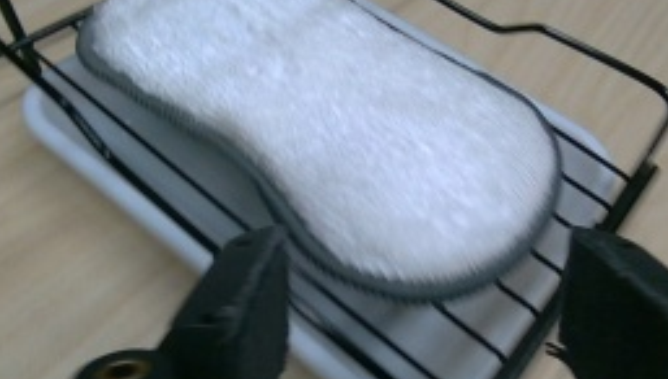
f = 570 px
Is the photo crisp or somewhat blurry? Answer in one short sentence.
The photo is somewhat blurry.
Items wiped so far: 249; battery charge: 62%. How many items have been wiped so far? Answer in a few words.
249 items
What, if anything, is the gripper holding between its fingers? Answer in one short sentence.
The gripper doesn't appear to be holding anything.
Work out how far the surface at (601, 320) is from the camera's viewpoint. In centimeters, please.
8.3 cm
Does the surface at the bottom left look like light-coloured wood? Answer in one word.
Yes
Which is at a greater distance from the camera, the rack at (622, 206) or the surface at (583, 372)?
the rack at (622, 206)
